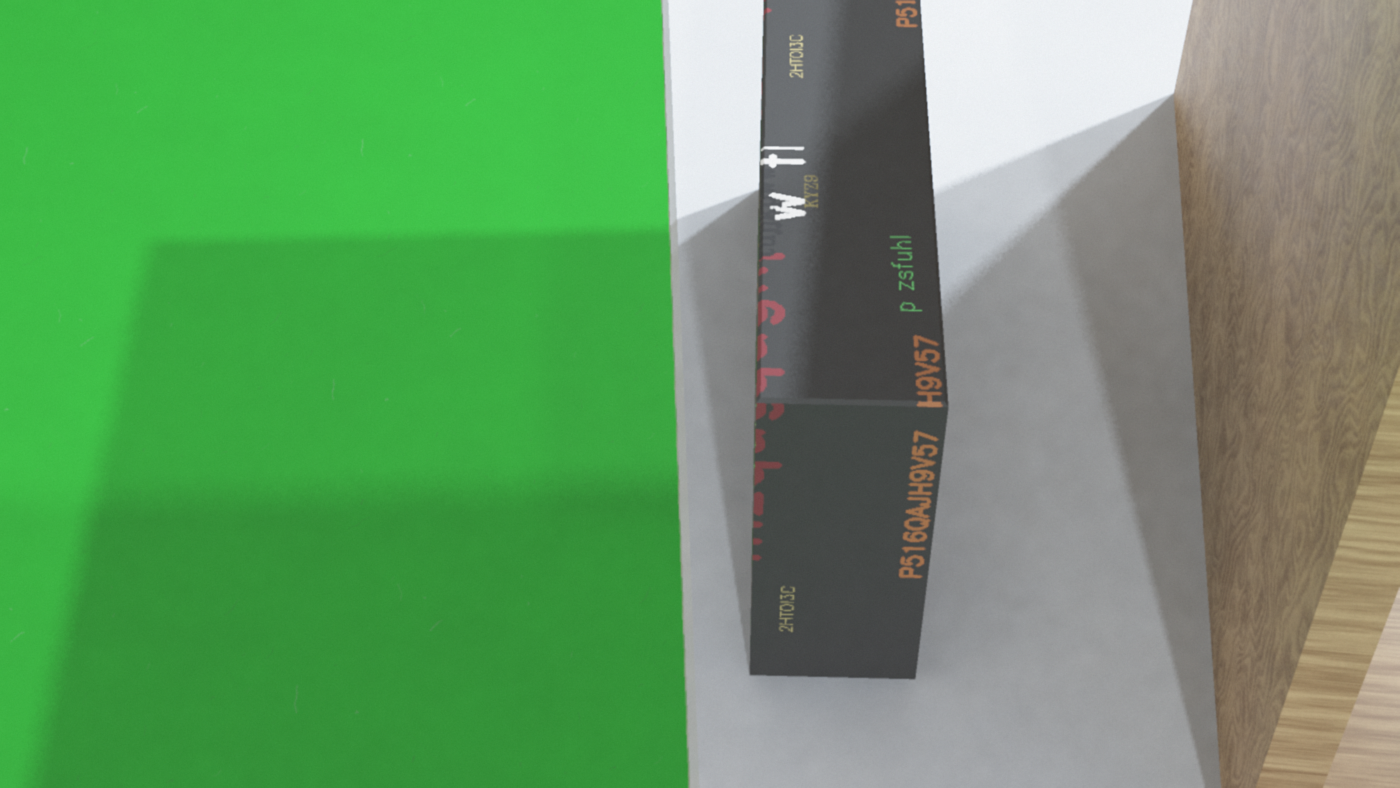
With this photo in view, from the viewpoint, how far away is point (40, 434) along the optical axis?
4.574 feet

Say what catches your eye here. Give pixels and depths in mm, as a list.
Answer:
- box (845,343): 426 mm

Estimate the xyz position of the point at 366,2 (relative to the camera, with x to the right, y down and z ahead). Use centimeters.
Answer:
(-27.3, -32.1, 172.4)

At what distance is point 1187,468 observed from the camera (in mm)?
526

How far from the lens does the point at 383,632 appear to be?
50.43 inches

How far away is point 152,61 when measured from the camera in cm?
167.1

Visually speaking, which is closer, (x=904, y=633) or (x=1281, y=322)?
(x=1281, y=322)

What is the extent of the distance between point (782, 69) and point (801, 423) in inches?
4.17

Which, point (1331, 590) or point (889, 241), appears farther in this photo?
point (889, 241)

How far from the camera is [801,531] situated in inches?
17.47

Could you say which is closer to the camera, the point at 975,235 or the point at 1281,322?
the point at 1281,322

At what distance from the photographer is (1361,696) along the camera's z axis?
0.46 meters

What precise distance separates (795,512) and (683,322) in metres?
0.13

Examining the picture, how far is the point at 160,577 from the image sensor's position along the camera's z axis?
131.1 cm

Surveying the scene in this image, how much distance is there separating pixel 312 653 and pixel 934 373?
909mm

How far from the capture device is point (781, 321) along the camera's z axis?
430 mm

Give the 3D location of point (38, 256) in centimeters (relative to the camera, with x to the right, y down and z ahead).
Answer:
(-47.6, -9.9, 151.4)

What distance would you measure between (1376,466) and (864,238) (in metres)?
0.13
